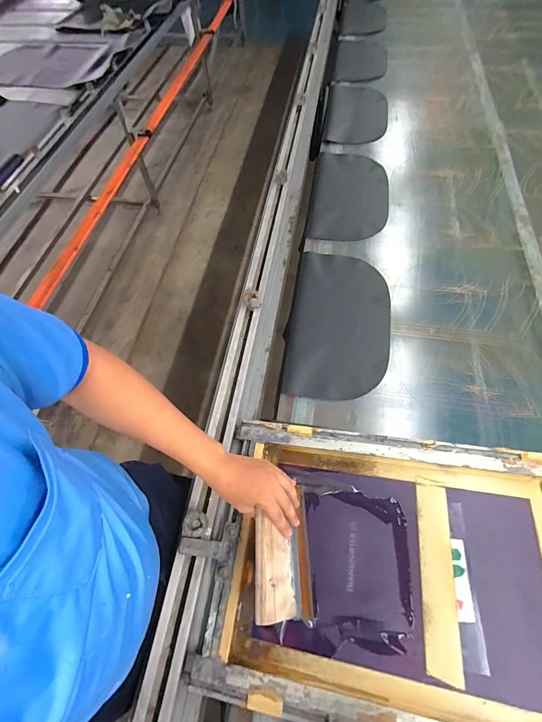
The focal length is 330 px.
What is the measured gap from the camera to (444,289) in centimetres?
81.7

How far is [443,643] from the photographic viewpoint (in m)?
0.46

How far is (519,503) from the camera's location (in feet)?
1.74

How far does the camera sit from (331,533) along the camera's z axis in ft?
1.84

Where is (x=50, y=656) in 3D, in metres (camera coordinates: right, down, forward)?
(-0.152, 0.204, 0.231)

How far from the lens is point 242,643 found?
1.619 feet

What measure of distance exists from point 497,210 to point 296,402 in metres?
0.78

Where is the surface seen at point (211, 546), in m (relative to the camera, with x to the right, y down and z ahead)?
(-0.097, 0.302, 0.543)

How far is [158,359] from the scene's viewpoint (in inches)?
66.67

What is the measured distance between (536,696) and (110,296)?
1.89 meters

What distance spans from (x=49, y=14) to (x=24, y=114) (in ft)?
2.78

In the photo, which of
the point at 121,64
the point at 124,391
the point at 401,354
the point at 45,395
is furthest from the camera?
the point at 121,64

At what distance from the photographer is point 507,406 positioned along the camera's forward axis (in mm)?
662

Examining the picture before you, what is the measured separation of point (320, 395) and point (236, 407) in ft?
0.58

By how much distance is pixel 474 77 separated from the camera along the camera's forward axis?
1244 mm

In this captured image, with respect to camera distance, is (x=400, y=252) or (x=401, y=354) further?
(x=400, y=252)

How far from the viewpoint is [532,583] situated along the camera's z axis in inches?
18.96

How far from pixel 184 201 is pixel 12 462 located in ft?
7.14

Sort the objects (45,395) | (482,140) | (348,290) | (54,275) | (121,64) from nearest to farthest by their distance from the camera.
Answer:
(45,395) < (348,290) < (482,140) < (54,275) < (121,64)

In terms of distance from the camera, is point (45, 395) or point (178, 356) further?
point (178, 356)

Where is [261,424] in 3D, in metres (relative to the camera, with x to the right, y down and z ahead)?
(-0.019, 0.123, 0.648)

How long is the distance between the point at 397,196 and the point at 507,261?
1.158ft

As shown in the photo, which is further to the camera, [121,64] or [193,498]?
[121,64]
